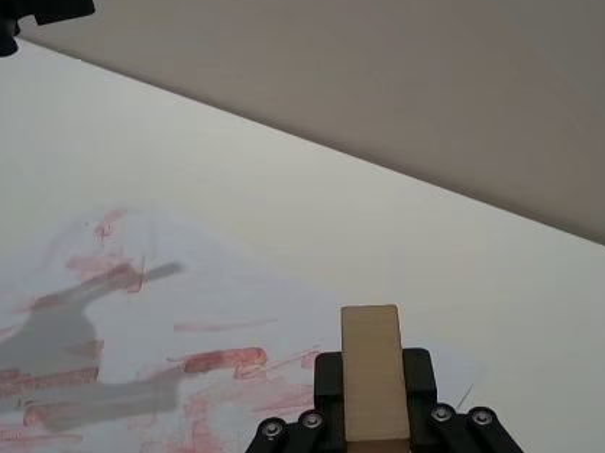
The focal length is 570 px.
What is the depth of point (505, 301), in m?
0.332
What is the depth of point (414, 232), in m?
0.385
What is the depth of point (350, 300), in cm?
33.0
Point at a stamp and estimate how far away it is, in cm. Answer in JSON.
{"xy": [371, 374], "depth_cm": 15.3}
